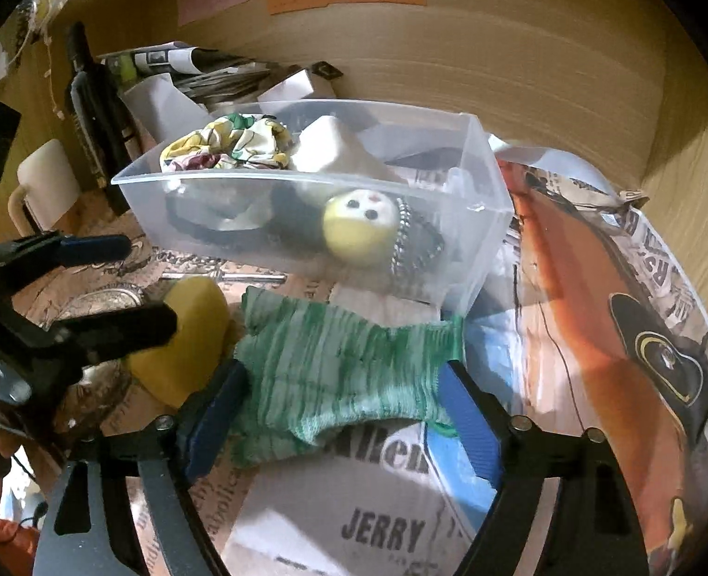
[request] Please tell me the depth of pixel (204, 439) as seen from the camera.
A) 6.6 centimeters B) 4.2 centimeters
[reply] A
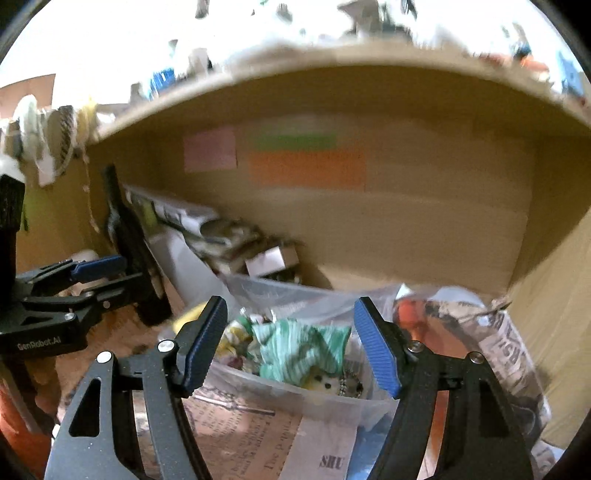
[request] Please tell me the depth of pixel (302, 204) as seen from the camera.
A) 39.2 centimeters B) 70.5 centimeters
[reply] A
